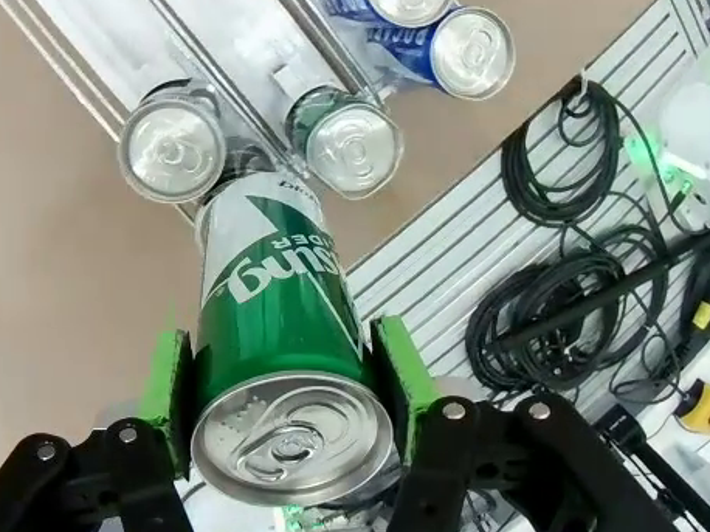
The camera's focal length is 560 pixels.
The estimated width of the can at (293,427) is 4.3 centimeters.
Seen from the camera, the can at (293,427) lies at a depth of 12.2 centimeters.
